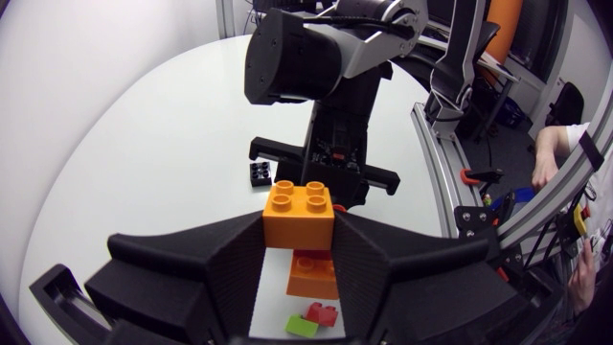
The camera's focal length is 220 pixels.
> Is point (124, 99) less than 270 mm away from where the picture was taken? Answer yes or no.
No
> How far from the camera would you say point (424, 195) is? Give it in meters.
0.316 m
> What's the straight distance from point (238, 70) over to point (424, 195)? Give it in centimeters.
57.0 cm
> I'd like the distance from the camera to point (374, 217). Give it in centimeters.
29.4 cm
